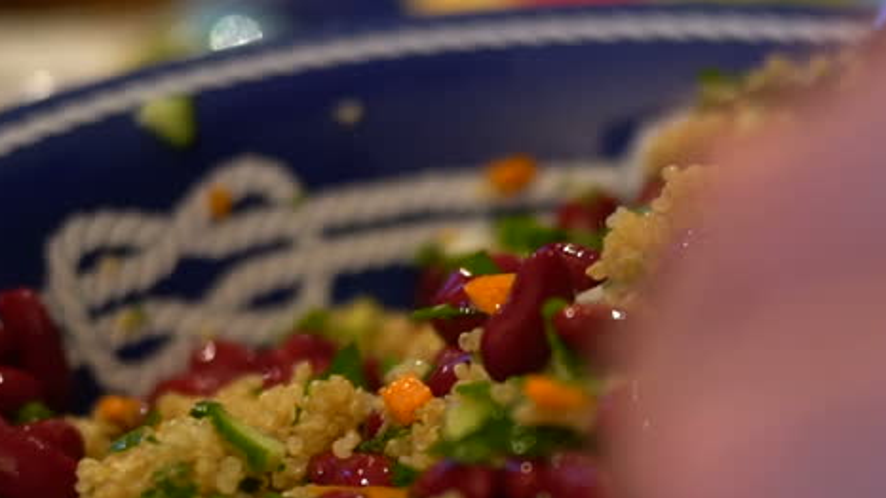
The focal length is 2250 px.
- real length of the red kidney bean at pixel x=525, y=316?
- 1.6 centimeters.
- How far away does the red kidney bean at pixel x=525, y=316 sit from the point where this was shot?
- 24.5 centimeters.
